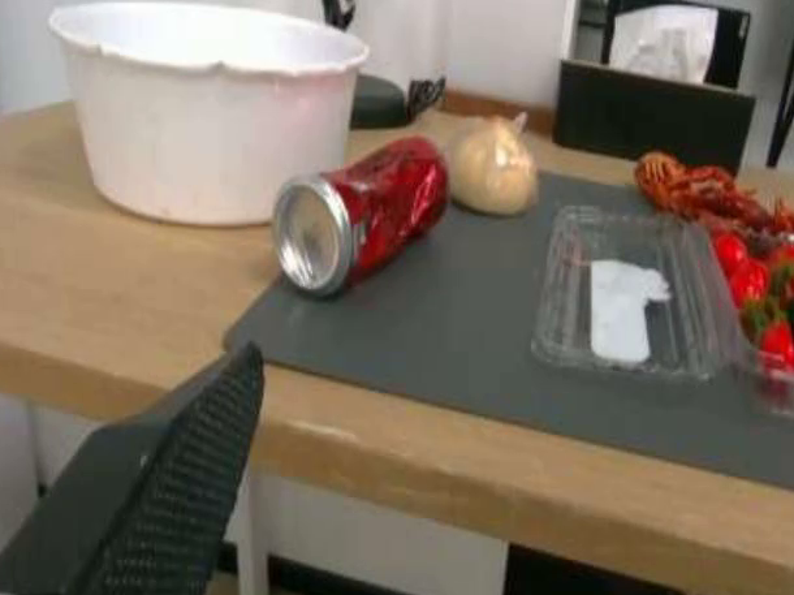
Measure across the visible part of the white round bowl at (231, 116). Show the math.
True size ≈ 18.5 cm
Edge pixels: (77, 105), (348, 126)
Size in pixels = √((348 − 77)² + (126 − 105)²) = 272 px
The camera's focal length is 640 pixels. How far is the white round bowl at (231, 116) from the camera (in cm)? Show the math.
Distance = focal length × true size ÷ size in pixels = 640 × 18.5 ÷ 272 = 43.5 cm
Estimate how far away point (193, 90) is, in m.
0.401
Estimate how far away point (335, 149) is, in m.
0.494
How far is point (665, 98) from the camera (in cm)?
74.6
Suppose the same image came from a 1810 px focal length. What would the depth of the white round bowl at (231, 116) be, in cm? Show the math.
Distance = focal length × true size ÷ size in pixels = 1810 × 18.5 ÷ 272 = 123.1 cm
